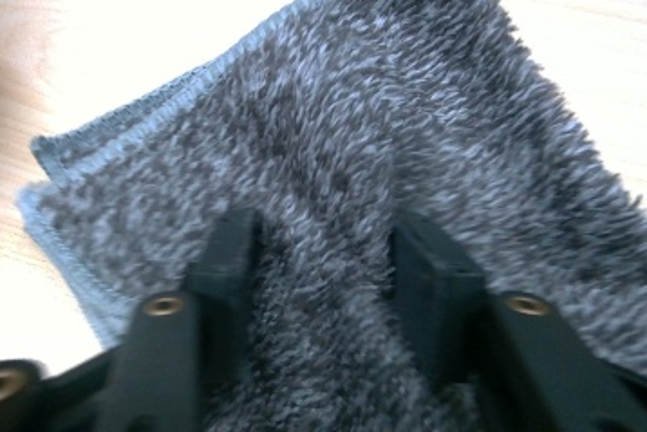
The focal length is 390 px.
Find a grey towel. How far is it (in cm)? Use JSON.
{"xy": [338, 134], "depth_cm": 9.3}
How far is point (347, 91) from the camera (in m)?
0.095
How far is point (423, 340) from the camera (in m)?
0.075
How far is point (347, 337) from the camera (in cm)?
8.4
